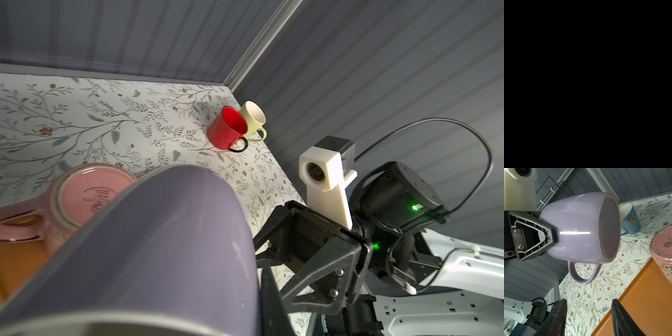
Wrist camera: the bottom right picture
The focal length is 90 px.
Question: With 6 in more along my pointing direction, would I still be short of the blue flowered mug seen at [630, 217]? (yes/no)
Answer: yes

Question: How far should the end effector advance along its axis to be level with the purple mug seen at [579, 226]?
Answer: 2.9 cm

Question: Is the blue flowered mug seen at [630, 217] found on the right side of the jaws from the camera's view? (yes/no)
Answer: yes

